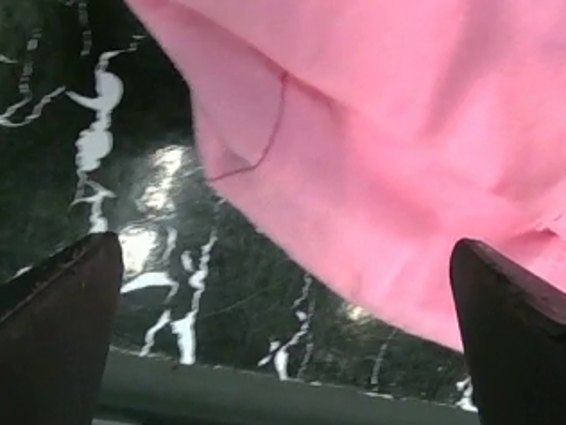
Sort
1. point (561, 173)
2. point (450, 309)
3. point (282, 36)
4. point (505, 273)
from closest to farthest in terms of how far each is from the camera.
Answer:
point (505, 273), point (282, 36), point (561, 173), point (450, 309)

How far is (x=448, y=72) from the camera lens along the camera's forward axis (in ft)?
0.61

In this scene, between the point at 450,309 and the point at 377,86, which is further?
the point at 450,309

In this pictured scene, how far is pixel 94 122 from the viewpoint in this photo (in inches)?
7.59

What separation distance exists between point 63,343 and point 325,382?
0.15 m

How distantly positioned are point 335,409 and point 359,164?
0.334 ft

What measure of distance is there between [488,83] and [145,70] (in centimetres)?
9.3

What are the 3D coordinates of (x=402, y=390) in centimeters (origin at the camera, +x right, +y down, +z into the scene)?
(4.4, 6.5, 26.1)

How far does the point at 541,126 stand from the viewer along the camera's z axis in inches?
7.50

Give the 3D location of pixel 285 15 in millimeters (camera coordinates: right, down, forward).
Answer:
(1, -49, 172)

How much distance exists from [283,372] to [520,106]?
0.392 feet

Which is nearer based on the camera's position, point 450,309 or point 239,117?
point 239,117

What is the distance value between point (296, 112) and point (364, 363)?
0.351 ft

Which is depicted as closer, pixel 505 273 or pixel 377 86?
pixel 505 273

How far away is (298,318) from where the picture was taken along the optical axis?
23.7 cm

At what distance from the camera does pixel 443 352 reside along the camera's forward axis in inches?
10.20

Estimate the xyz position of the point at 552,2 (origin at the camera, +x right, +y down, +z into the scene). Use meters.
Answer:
(0.072, -0.056, 0.182)

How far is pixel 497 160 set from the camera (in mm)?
200

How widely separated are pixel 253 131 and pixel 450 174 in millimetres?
69

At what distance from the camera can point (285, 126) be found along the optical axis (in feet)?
0.60

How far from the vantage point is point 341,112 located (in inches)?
7.66

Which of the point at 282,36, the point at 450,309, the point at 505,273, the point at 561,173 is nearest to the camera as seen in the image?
the point at 505,273

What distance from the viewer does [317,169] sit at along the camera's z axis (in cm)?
19.2
